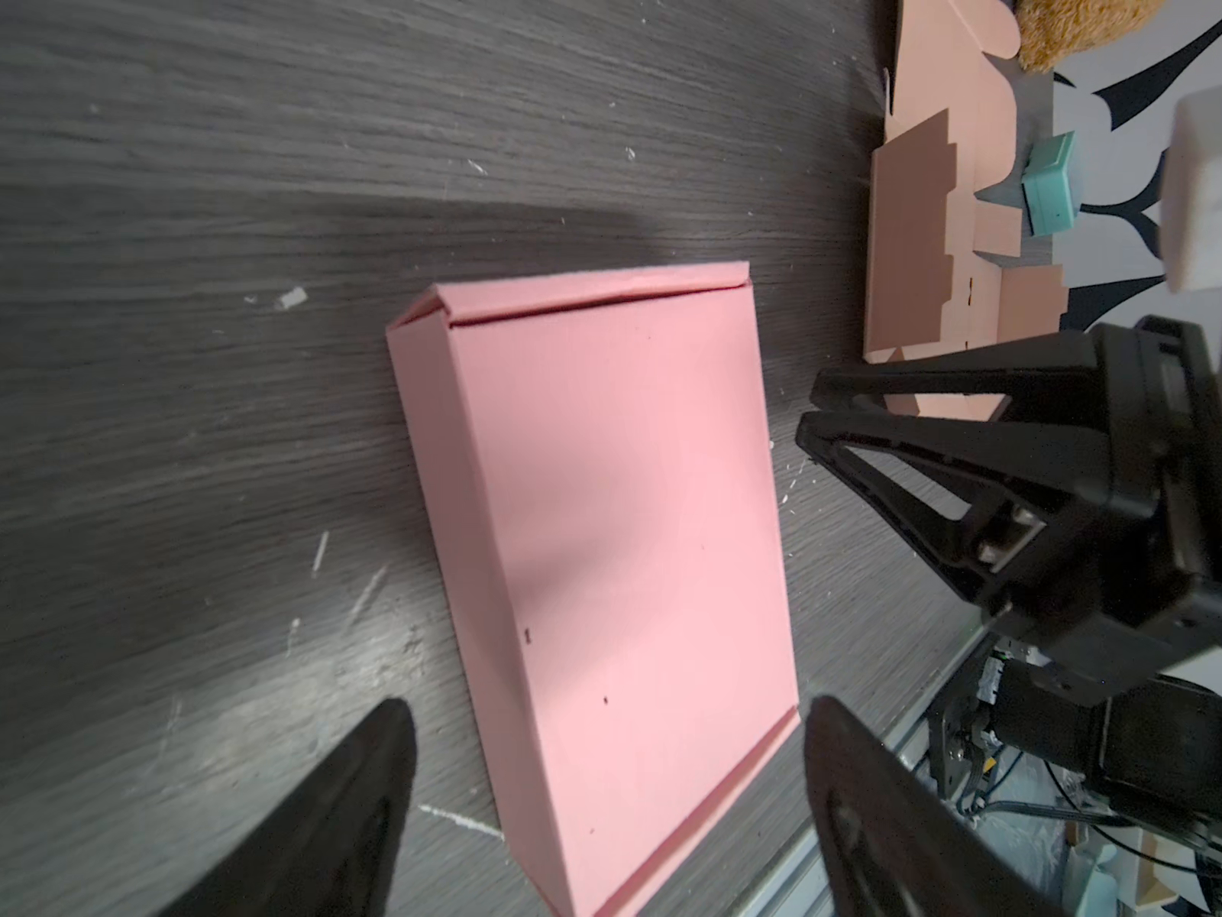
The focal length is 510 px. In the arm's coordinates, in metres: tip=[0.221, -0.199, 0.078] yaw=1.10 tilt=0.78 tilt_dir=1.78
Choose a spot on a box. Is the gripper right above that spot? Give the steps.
Box: pixel (582, 387)
Where the gripper would land: (518, 674)
Error right in the image ≈ 0.015 m
Error up in the image ≈ 0.063 m
Image right, in the arm's axes = (cos(yaw), sin(yaw)) = (cos(1.10), sin(1.10)) = (0.454, 0.891)
Image up, in the arm's axes = (-sin(yaw), cos(yaw)) = (-0.891, 0.454)
Move = error right × image right + error up × image up = 0.015 × (0.454, 0.891) + 0.063 × (-0.891, 0.454) = (-0.049, 0.042) m
Goal = tip + move = (0.221, -0.199) + (-0.049, 0.042) = (0.172, -0.157) m
Distance to move = √((-0.049)² + 0.042²) = 0.065 m
Lined up (within 0.02 m)? 0.065 ≥ 0.02, so no
